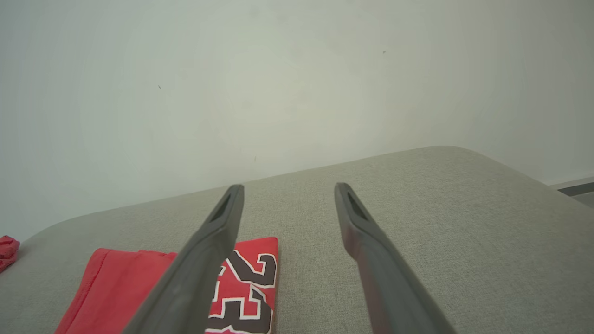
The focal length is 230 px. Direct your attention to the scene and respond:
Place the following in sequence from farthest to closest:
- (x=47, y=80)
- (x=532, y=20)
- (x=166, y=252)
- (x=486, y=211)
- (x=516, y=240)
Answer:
(x=47, y=80) → (x=532, y=20) → (x=166, y=252) → (x=486, y=211) → (x=516, y=240)

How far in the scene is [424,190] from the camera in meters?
0.328

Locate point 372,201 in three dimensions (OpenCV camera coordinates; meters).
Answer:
(0.105, 0.024, 0.325)

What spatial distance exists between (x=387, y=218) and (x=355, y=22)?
47.5 cm

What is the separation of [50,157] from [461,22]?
46.36 inches

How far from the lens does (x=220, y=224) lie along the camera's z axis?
83 mm

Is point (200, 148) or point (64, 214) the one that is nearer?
point (200, 148)

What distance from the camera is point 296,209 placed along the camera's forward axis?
1.132ft

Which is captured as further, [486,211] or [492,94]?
[492,94]

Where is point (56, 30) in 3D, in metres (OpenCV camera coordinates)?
(-0.608, -0.386, 0.531)

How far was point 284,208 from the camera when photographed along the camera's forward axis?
0.355 meters

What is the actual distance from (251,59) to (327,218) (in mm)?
454

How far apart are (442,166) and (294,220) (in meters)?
0.275

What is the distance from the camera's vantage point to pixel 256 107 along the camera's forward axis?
1.968ft

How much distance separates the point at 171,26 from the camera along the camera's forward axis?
529 mm

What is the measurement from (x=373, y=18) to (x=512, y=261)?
1.795ft

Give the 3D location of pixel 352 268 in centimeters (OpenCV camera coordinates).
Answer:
(5.6, 8.7, 23.4)

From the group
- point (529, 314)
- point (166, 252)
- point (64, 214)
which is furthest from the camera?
point (64, 214)

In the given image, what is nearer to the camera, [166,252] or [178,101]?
[166,252]

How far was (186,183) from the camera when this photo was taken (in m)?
0.693

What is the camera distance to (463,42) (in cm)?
52.6

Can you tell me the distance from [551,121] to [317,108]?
0.634m

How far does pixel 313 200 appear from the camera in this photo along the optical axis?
358 mm
